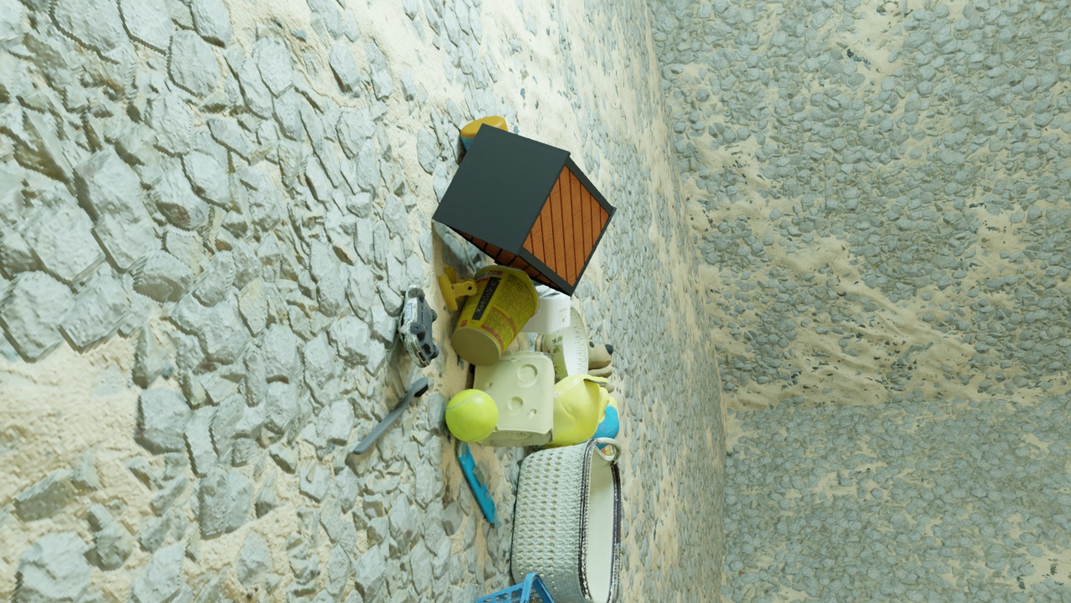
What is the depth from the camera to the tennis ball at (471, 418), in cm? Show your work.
Edges: (471, 388), (471, 442)
True size parallel to the image plane ≈ 6.7 cm
Apparent size = 442 - 388 = 54 px
Focal length ≈ 770 px
Distance from the camera = focal length * true size / apparent size = 770 * 6.7 / 54 = 95.5 cm
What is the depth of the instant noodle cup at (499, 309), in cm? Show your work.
Edges: (515, 269), (477, 365)
True size parallel to the image plane ≈ 13.8 cm
Apparent size = sqrt((515 - 477)^2 + (365 - 269)^2) = 103 px
Distance from the camera = focal length * true size / apparent size = 770 * 13.8 / 103 = 103.2 cm
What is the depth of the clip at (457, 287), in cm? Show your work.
Edges: (445, 267), (471, 295)
True size parallel to the image plane ≈ 5.0 cm
Apparent size = sqrt((471 - 445)^2 + (295 - 267)^2) = 38 px
Distance from the camera = focal length * true size / apparent size = 770 * 5.0 / 38 = 101.3 cm
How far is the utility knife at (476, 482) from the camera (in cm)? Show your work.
Edges: (458, 441), (495, 520)
True size parallel to the image plane ≈ 11.6 cm
Apparent size = sqrt((495 - 458)^2 + (520 - 441)^2) = 87 px
Distance from the camera = focal length * true size / apparent size = 770 * 11.6 / 87 = 102.7 cm
